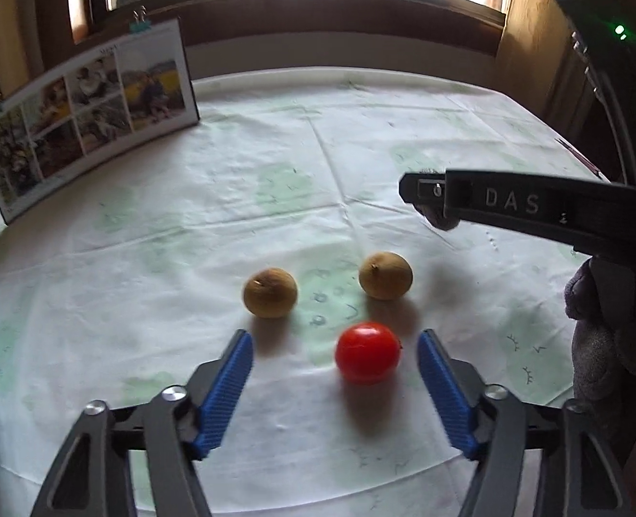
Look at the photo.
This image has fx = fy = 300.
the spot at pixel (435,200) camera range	13.9 cm
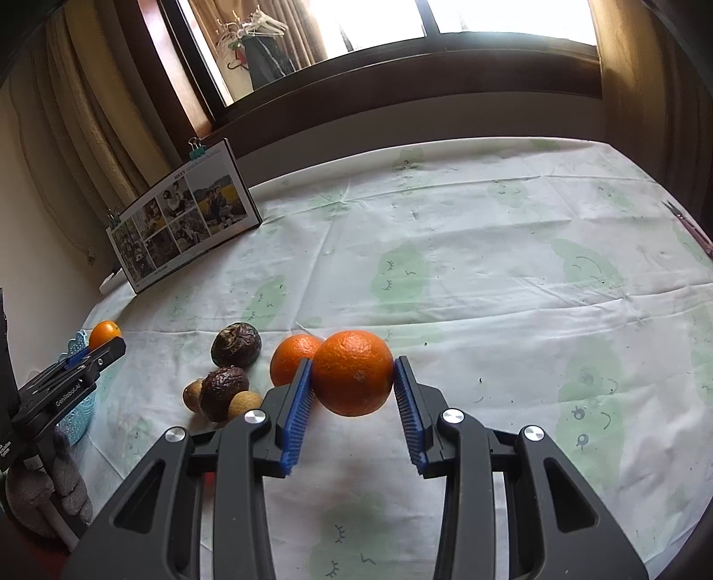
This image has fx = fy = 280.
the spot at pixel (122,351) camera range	18.1 cm
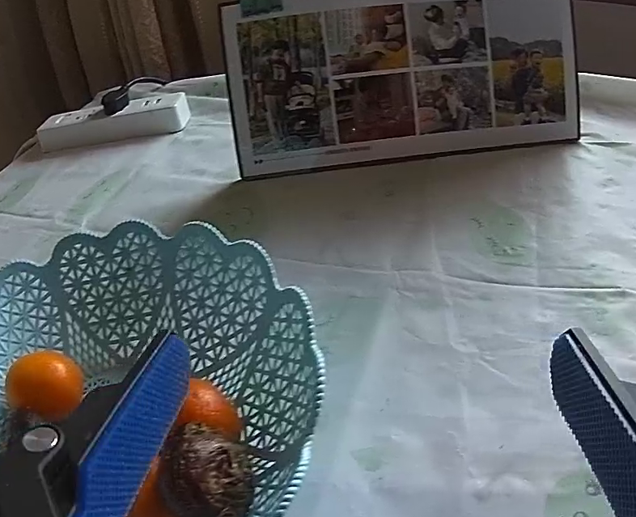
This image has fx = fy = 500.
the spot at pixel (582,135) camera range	38.9 cm
